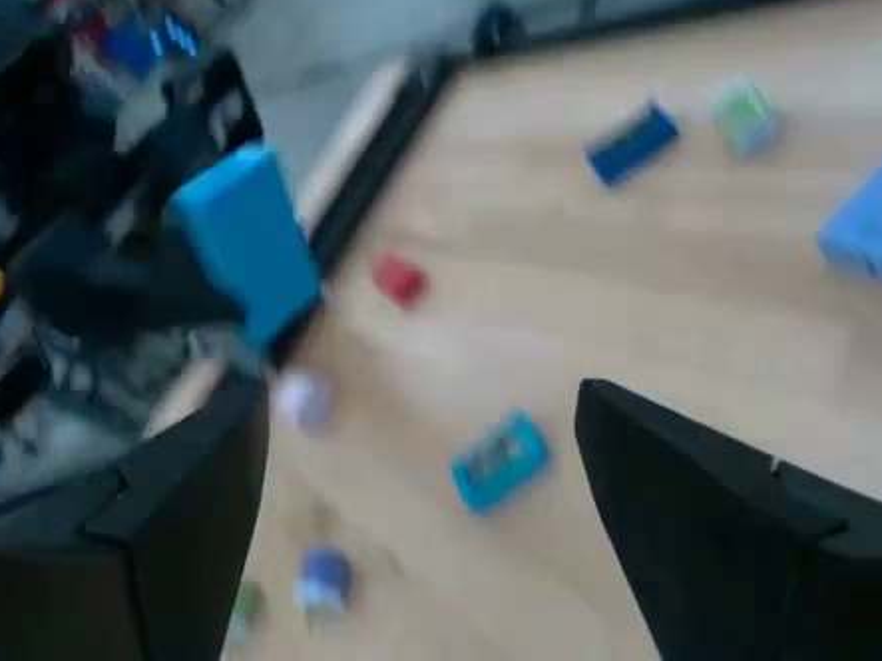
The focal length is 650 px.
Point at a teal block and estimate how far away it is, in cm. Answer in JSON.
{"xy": [249, 243], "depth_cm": 21.9}
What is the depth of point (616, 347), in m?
0.413
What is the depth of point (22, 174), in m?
0.252
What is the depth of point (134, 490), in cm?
6.8
